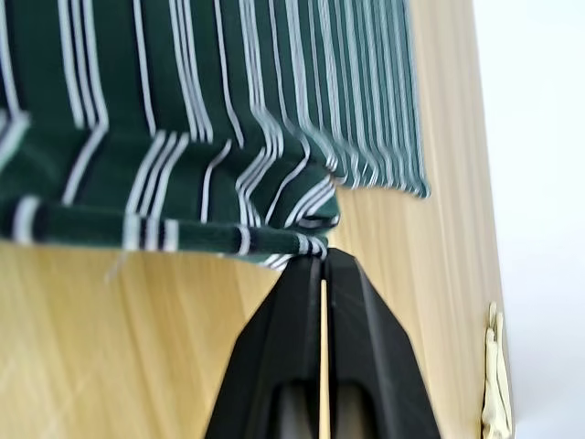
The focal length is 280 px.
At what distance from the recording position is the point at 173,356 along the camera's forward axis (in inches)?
4.60

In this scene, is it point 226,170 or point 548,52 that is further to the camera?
point 548,52

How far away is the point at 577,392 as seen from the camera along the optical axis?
1.980 feet

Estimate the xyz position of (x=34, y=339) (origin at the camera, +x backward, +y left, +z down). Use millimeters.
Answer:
(-87, 83, 33)

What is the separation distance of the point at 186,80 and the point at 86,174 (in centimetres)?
6.0

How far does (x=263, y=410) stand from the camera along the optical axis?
53 millimetres

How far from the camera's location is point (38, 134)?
8.6cm

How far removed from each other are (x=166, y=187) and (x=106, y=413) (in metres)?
0.087

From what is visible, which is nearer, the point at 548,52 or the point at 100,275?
the point at 100,275

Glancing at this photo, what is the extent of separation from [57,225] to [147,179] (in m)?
0.034

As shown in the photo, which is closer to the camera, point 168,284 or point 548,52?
point 168,284

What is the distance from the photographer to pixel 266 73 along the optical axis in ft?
0.516

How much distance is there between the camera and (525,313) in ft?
2.113

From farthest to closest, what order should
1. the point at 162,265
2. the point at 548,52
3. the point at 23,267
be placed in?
1. the point at 548,52
2. the point at 162,265
3. the point at 23,267

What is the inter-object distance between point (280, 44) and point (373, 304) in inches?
6.54

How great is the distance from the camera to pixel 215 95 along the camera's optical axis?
0.132 metres

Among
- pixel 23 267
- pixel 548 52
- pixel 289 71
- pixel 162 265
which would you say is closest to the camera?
pixel 23 267

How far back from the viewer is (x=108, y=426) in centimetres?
10.0

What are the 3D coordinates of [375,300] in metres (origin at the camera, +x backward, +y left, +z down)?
(-0.071, -0.020, 0.016)

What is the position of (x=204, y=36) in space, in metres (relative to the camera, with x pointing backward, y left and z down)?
(-0.127, 0.042, -0.092)

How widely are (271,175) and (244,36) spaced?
0.075 meters

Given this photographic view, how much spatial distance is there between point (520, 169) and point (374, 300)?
28.67 inches

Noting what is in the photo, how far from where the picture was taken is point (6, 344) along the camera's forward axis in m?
0.082
